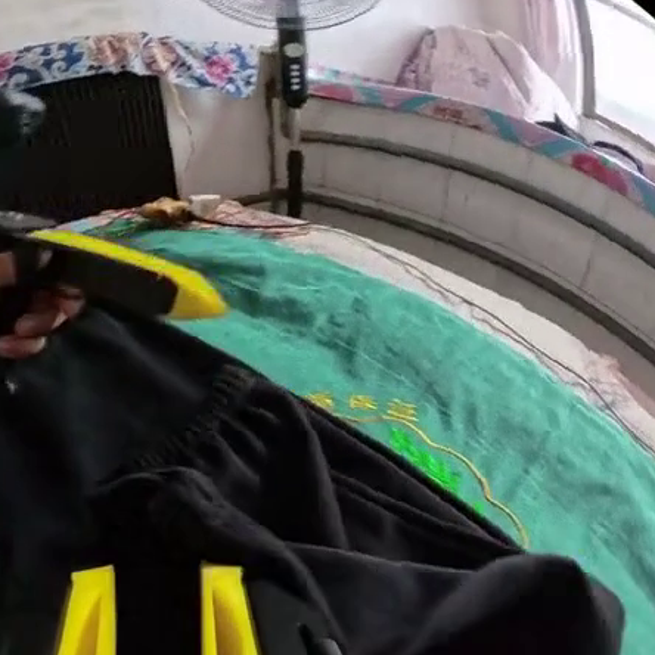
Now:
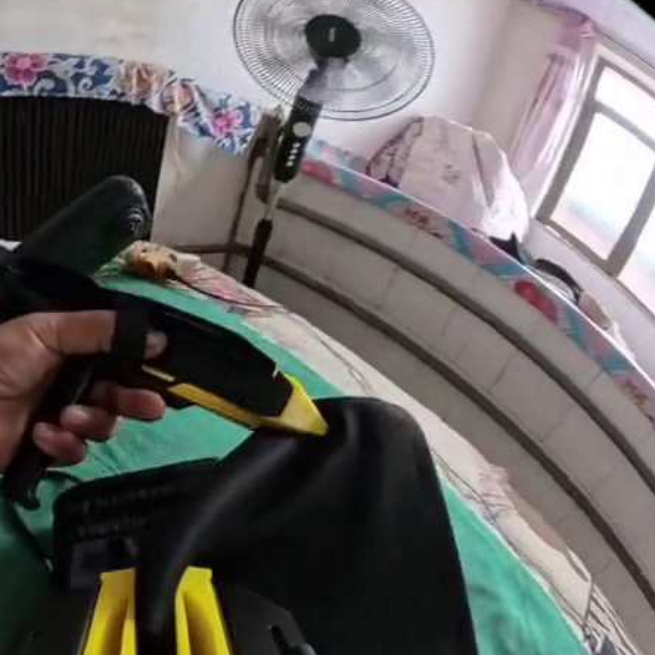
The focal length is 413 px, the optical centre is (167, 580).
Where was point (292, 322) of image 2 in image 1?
[334, 235]
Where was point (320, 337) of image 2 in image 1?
[371, 245]
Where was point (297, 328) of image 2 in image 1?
[340, 239]
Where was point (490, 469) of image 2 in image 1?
[596, 356]
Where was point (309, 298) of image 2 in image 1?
[362, 224]
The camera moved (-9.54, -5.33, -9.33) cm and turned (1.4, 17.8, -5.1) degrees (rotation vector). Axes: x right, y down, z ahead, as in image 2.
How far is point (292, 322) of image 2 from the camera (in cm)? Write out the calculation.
In image 1: (334, 235)
Lens distortion: too large to triangulate
Depth by eye ≈ 75.0 cm
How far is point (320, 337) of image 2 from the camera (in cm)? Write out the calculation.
In image 1: (371, 245)
Lens distortion: too large to triangulate
Depth by eye ≈ 74.3 cm
